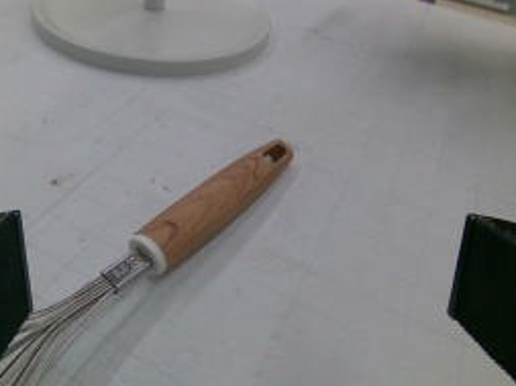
Hey, how wide's the handle at (172, 235), in inches?

0.9 inches

Please report the distance between the lens and the handle at (172, 235). (Unit: inches)

7.6 inches

